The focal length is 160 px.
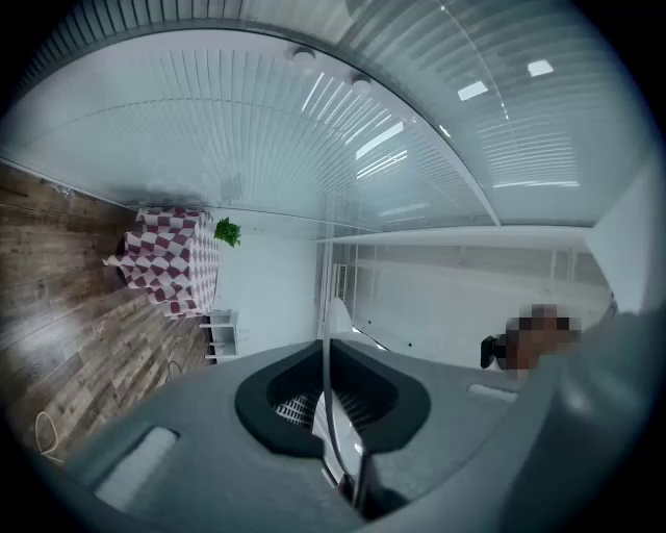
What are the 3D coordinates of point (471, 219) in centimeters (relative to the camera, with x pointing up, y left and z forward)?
(31.8, -93.9, 80.5)

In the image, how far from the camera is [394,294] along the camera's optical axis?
2598mm

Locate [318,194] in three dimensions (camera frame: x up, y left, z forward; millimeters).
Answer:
(364, 57, 738)

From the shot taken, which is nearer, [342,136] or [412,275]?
[342,136]

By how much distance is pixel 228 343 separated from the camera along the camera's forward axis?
2881mm

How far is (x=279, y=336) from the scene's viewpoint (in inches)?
137.01

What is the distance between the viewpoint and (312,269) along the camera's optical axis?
360.4cm

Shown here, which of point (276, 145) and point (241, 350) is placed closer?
point (276, 145)

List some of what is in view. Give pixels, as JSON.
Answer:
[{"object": "table", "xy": [165, 258]}, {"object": "plate", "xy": [326, 343]}]

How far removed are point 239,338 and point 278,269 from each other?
5.986 ft

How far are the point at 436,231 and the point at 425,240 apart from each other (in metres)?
0.62

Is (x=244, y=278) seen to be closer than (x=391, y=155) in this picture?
No

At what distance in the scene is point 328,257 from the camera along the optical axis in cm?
339.9

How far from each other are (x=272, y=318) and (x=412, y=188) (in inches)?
139.67

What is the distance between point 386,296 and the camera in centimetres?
273.8

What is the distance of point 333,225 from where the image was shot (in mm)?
1508

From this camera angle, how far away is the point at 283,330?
138.14 inches

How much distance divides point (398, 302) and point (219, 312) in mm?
3443
